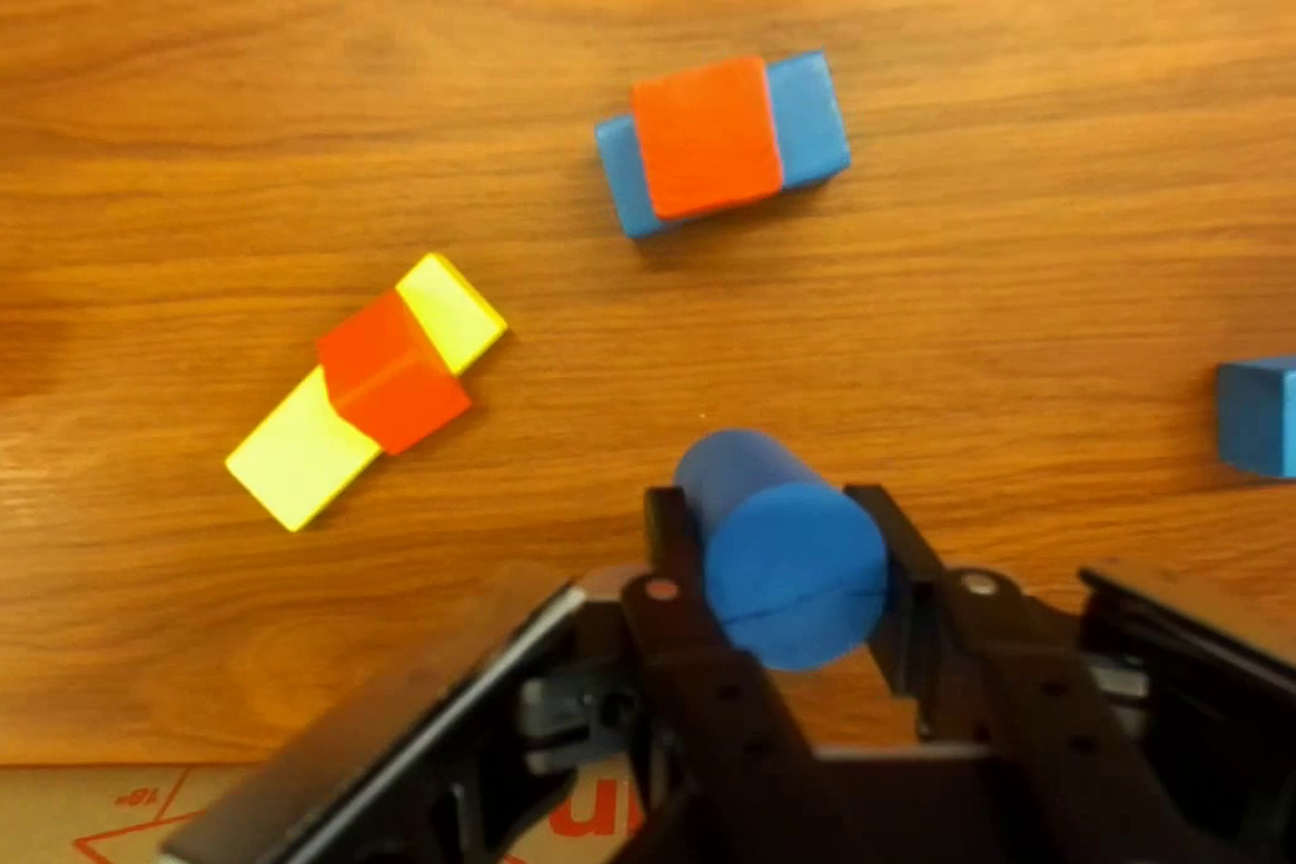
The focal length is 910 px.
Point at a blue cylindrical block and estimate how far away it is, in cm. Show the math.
Position in the image: (797, 554)
Opposite edges: (706, 566), (872, 520)
Apparent span = √((872 - 706)² + (566 - 520)²) = 172 px
True span ≈ 2.7 cm
Depth = focal length · true span / apparent span = 910 · 2.7 / 172 = 14.3 cm
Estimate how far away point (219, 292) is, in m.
0.28
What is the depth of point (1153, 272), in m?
0.26
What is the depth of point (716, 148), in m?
0.20
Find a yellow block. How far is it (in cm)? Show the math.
Position in the image: (306, 451)
Opposite edges: (271, 415), (342, 489)
Apparent span = √((342 - 271)² + (489 - 415)²) = 103 px
True span ≈ 3.1 cm
Depth = focal length · true span / apparent span = 910 · 3.1 / 103 = 27.4 cm
